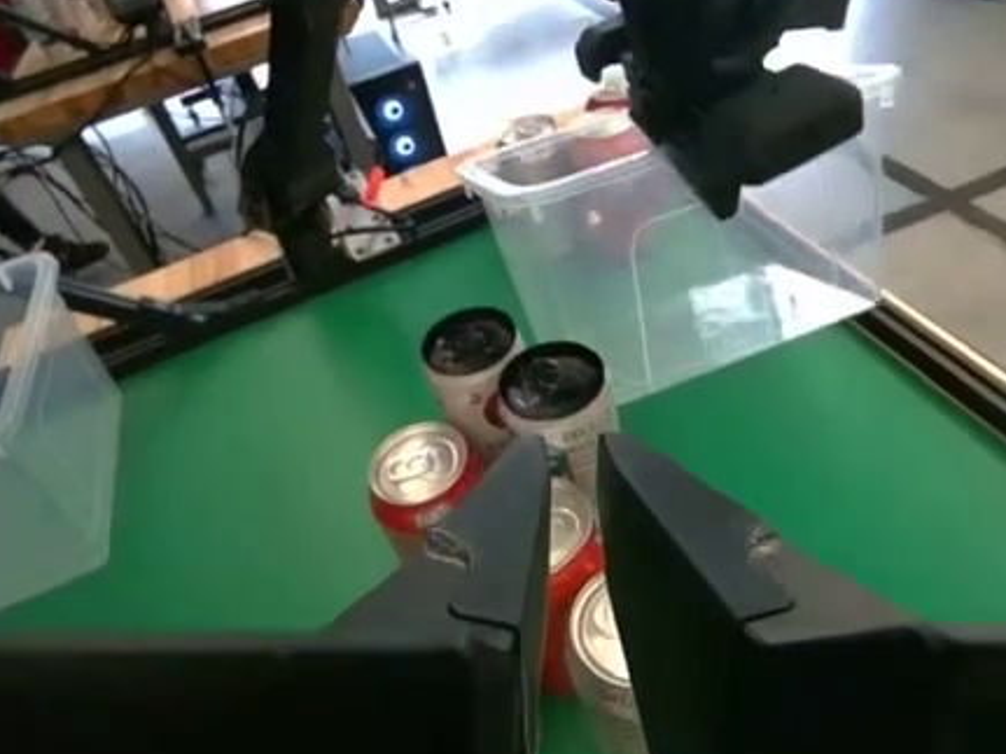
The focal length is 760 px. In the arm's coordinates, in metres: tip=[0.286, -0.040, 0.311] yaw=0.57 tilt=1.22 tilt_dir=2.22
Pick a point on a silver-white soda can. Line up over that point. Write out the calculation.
Silver-white soda can: pixel (559, 407)
Going straight down, the gripper lands: below the image
Error right in the image ≈ -0.028 m
Error up in the image ≈ 0.182 m
Image right, in the arm's axes = (cos(yaw), sin(yaw)) = (cos(0.57), sin(0.57)) = (0.842, 0.540)
Image up, in the arm's axes = (-sin(yaw), cos(yaw)) = (-0.540, 0.842)
Move = error right × image right + error up × image up = -0.028 × (0.842, 0.540) + 0.182 × (-0.540, 0.842) = (-0.122, 0.138) m
New position = tip + move = (0.286, -0.040) + (-0.122, 0.138) = (0.164, 0.098) m
Length of the move = √((-0.122)² + 0.138²) = 0.184 m
Lined up before the move (within 0.02 m)? 0.184 ≥ 0.02, so no
